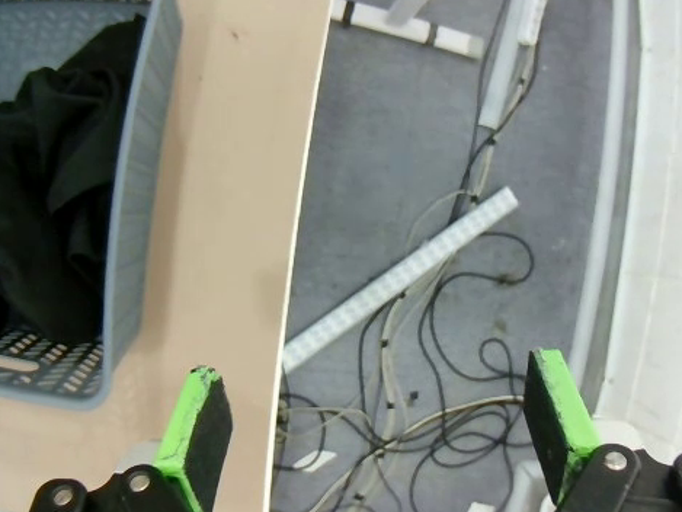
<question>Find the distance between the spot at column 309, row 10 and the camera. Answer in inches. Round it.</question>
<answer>16</answer>
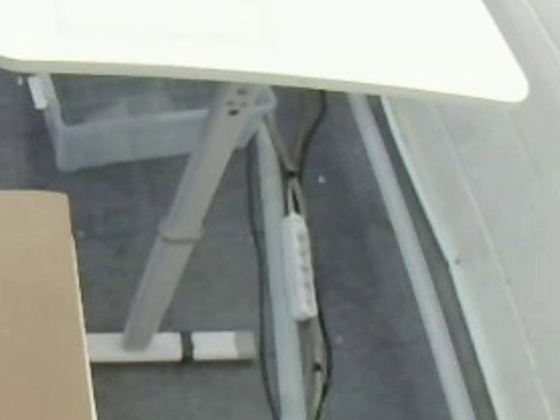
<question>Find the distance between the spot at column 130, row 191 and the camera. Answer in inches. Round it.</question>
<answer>65</answer>
